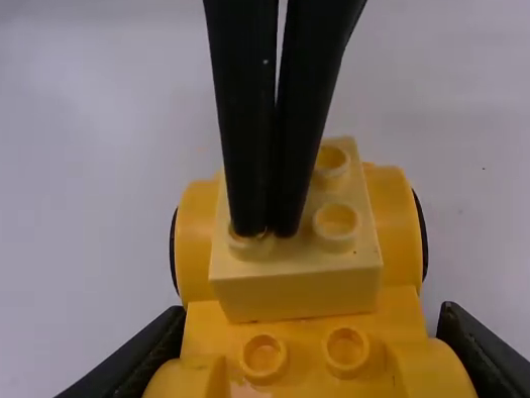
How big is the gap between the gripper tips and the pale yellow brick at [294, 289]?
26 mm.
